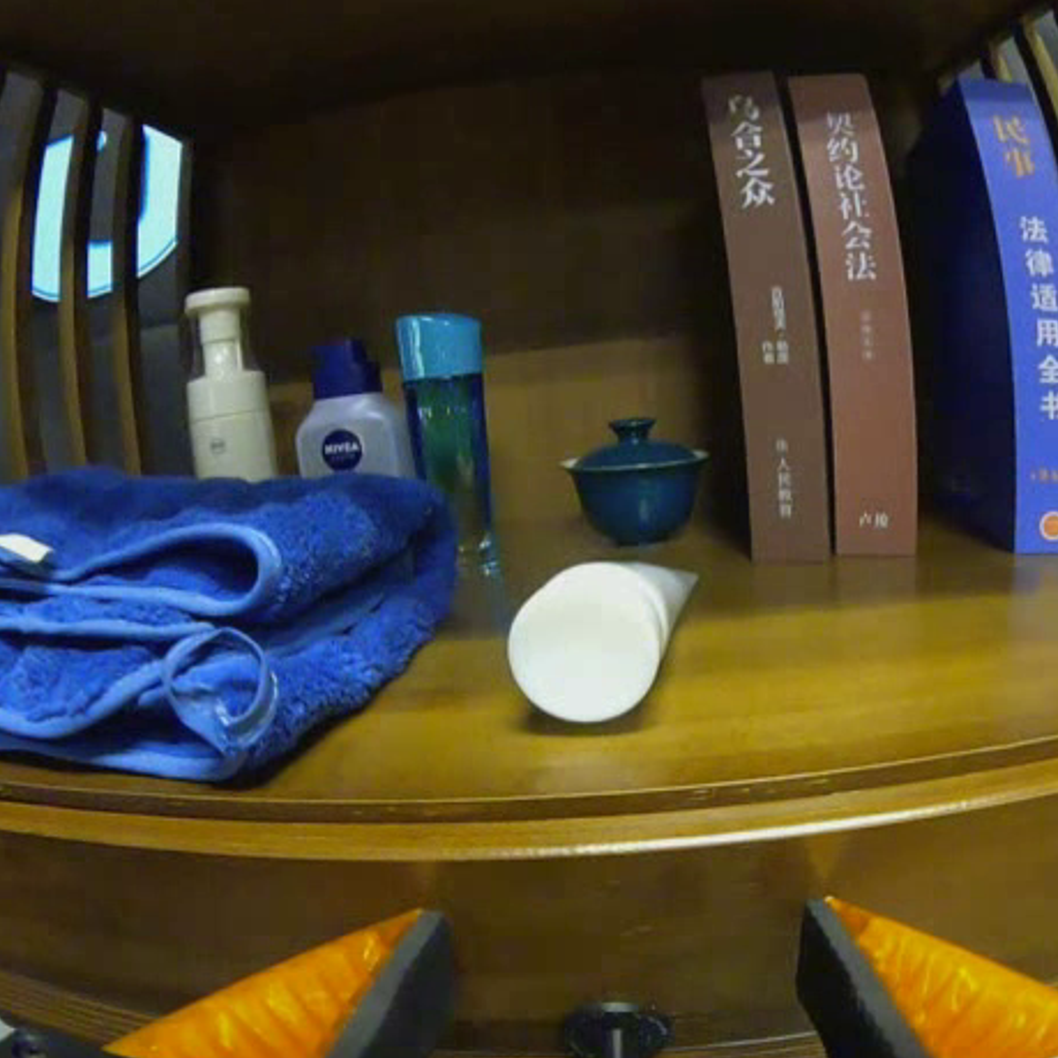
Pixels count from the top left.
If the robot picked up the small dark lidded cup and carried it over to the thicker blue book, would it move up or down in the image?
up
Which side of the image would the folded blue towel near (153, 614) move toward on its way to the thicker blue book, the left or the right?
right
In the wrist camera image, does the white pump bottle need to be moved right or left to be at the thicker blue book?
right
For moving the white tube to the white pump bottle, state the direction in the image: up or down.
up
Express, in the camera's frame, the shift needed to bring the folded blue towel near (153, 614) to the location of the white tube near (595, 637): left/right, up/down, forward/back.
right: 11.2 centimetres, down: 0.6 centimetres, forward: 0.6 centimetres
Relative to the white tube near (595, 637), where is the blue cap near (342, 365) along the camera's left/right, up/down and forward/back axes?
left: 13.6 centimetres, up: 15.2 centimetres, forward: 17.6 centimetres
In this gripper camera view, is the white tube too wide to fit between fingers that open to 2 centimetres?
yes
